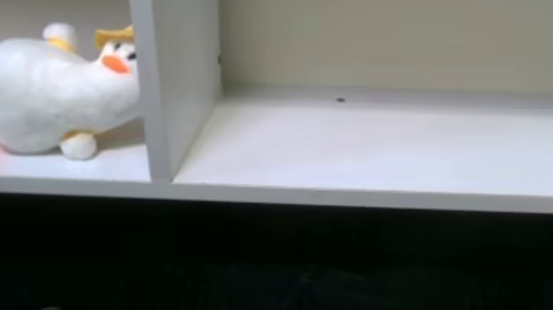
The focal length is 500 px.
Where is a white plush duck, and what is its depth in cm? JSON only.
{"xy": [56, 98], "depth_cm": 32.2}
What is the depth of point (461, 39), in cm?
46.2
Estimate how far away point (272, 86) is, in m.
0.485
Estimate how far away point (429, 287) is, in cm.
37.4
